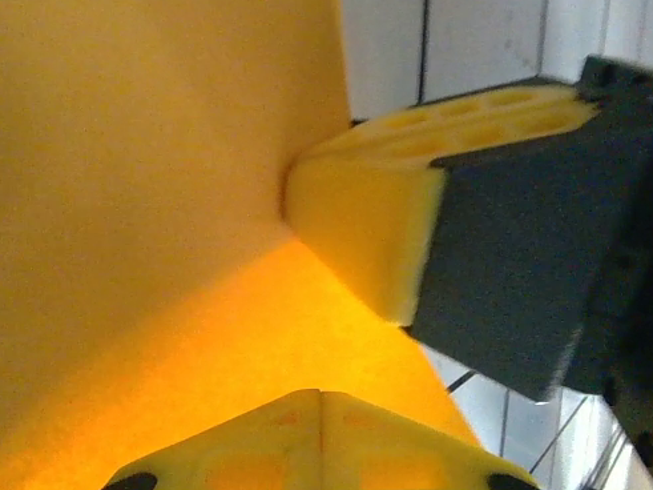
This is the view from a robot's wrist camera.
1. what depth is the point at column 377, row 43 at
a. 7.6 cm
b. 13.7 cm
b
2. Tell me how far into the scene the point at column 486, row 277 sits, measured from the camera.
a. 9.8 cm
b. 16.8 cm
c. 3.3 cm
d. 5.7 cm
a
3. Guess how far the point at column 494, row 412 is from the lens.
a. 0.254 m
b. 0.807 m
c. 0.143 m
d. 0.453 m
a
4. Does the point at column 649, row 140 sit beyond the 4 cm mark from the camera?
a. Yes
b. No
a
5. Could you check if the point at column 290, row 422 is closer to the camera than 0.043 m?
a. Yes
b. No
b
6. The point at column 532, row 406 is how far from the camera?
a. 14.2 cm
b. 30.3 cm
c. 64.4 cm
b
